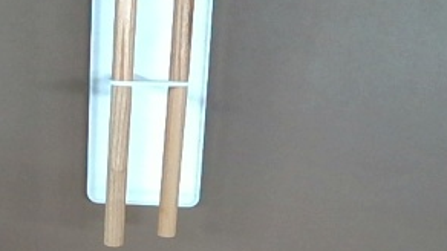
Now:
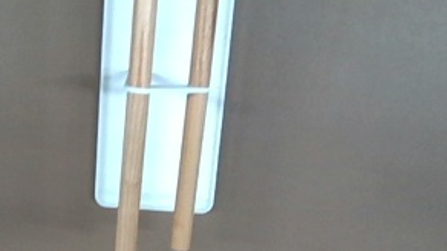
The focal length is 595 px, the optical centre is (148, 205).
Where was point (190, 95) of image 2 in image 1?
[171, 88]
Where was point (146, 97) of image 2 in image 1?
[128, 89]
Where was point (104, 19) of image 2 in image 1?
[92, 25]
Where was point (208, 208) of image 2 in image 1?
[194, 203]
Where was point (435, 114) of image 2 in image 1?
[407, 107]
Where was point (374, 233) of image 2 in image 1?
[354, 223]
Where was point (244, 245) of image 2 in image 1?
[230, 238]
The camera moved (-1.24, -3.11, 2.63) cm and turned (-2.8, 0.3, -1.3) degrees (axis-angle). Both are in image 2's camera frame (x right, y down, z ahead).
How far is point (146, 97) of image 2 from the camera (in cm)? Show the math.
Match in image 1: (128, 89)
Lens distortion: small
With the camera's turn undone = (128, 89) rotated by (2.8, -0.3, 1.3) degrees = (128, 58)
Parallax in y = 58 − 97 = -39 px
Pixels from centre = 58 − 205 = -147 px
Depth = (focal length × move down − pixels from centre × move ahead) / parallax = (595 × (-3.11) − (-147) × 2.63) / (-39) = (-1850.45 − (-386.61)) / (-39) = -1463.84 / (-39) = 37.5 cm
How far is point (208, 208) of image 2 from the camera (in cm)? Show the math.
Match in image 1: (194, 203)
Lens distortion: small
With the camera's turn undone = (194, 203) rotated by (2.8, -0.3, 1.3) degrees = (191, 175)
Parallax in y = 175 − 208 = -33 px
Pixels from centre = 175 − 205 = -30 px
Depth = (focal length × move down − pixels from centre × move ahead) / parallax = (595 × (-3.11) − (-30) × 2.63) / (-33) = (-1850.45 − (-78.9)) / (-33) = -1771.55 / (-33) = 53.7 cm
